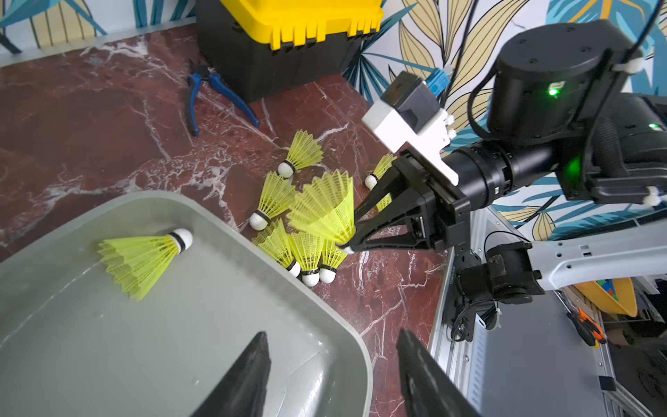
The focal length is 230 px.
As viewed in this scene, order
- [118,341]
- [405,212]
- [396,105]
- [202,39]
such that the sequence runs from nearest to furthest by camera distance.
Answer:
[396,105]
[405,212]
[118,341]
[202,39]

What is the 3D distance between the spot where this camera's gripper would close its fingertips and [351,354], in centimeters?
24.7

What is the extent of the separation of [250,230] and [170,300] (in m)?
0.123

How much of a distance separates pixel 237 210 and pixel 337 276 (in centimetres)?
18.7

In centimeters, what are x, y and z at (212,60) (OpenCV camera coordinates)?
(-21.9, -25.0, 42.4)

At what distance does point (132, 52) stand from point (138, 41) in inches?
1.10

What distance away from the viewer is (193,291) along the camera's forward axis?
11.16 inches

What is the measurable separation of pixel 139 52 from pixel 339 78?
417 mm

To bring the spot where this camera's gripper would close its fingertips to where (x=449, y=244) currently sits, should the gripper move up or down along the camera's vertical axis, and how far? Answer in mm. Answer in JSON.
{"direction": "up", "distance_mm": 19}

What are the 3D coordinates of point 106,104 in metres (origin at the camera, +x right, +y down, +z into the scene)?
(-0.318, -0.136, 0.327)

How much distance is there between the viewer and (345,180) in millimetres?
219

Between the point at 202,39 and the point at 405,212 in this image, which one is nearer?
the point at 405,212

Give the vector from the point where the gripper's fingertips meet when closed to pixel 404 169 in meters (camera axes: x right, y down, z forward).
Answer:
(0.071, -0.086, 0.137)

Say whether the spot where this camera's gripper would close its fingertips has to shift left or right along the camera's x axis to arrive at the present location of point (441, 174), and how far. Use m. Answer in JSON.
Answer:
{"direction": "right", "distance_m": 0.094}

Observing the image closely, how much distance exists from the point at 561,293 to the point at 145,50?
111.3cm

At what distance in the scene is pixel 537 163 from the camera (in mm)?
212

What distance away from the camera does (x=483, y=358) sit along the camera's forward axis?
1.484ft

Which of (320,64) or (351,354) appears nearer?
(351,354)

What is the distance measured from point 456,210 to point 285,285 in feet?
0.693

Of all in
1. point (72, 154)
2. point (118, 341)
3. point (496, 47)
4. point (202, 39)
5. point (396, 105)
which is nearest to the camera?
point (396, 105)

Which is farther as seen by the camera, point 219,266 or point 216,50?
point 216,50

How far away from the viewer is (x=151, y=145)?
334mm

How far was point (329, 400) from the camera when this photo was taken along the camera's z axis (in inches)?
11.86

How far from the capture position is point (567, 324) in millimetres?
627

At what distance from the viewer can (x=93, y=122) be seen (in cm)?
31.1

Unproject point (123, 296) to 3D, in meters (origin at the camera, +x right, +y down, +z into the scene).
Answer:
(-0.228, 0.090, 0.254)

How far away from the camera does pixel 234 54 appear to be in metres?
0.371
